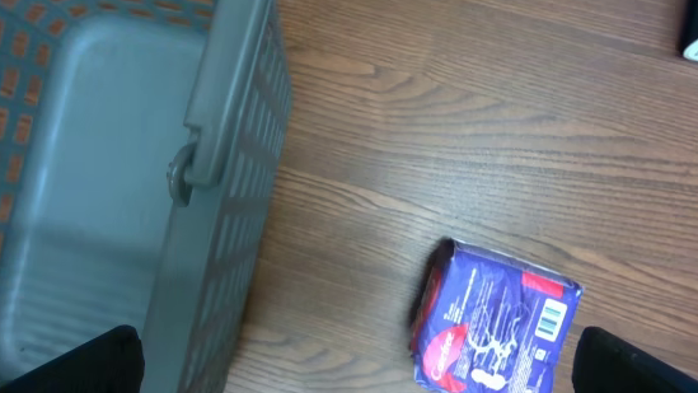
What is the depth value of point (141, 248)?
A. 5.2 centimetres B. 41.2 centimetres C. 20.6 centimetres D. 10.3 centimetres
B
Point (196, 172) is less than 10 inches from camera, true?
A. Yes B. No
A
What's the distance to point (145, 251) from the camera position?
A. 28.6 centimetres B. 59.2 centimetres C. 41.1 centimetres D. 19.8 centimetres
C
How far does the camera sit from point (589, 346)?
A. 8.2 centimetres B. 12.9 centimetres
A
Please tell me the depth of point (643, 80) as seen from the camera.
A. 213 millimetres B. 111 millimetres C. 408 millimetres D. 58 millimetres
C
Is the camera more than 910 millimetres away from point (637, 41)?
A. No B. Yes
A
